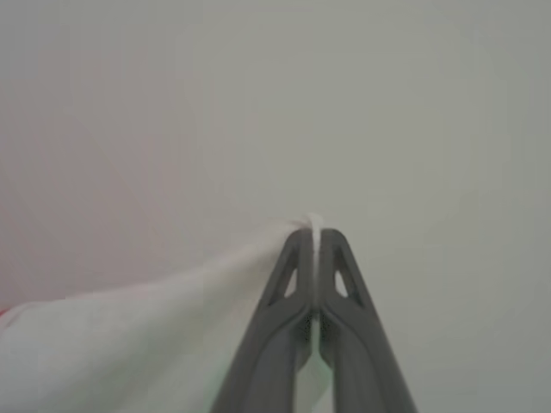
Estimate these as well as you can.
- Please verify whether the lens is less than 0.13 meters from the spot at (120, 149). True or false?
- false
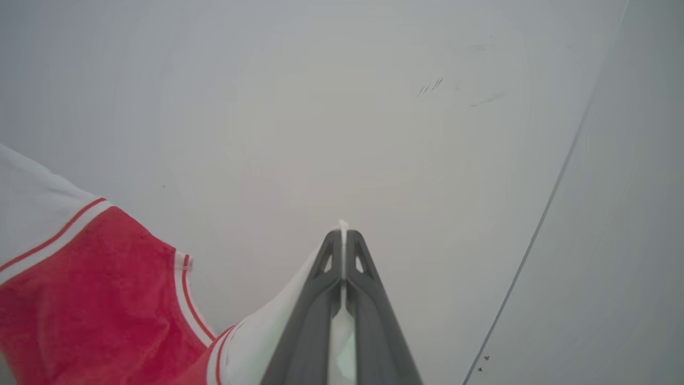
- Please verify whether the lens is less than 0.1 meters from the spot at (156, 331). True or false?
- false
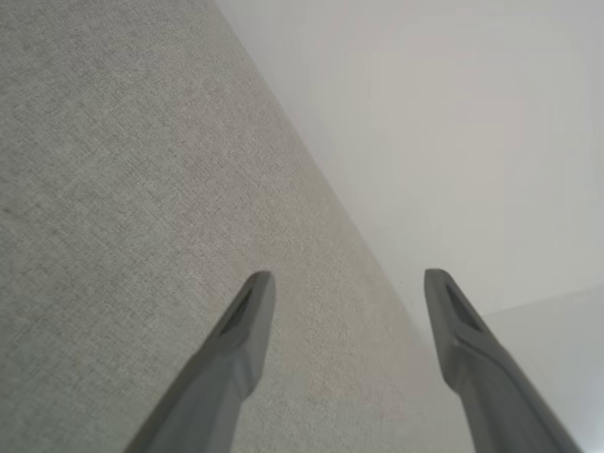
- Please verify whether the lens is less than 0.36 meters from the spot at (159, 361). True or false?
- true
